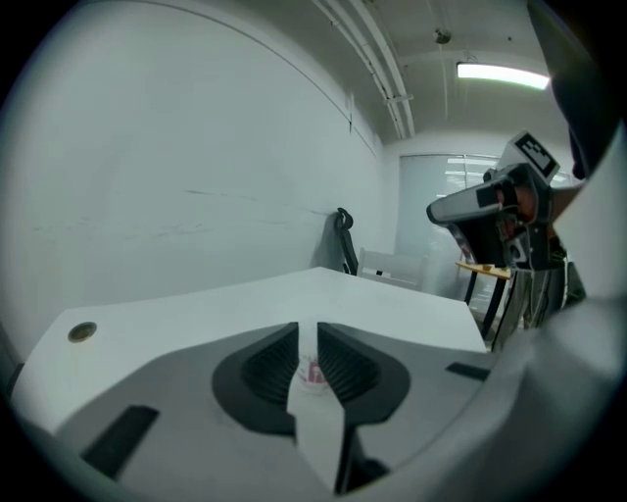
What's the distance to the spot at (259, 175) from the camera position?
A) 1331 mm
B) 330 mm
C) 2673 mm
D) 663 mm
D)
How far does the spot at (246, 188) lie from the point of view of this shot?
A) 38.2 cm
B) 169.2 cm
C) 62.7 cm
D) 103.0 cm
C)
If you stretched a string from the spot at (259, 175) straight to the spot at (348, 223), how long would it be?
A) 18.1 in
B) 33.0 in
B)
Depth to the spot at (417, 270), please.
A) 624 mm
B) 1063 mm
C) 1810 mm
A)
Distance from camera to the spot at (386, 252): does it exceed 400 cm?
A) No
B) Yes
A)
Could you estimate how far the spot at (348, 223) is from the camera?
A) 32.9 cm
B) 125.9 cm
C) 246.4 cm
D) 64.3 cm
B)
